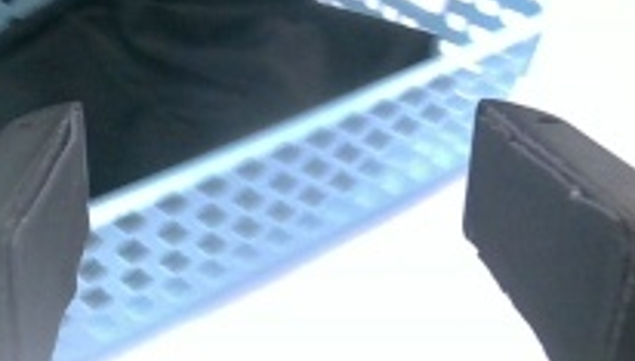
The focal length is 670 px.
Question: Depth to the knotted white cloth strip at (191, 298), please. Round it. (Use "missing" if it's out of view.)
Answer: missing

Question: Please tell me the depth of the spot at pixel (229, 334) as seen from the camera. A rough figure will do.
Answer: about 266 millimeters

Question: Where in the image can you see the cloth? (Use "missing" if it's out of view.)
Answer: (183, 47)

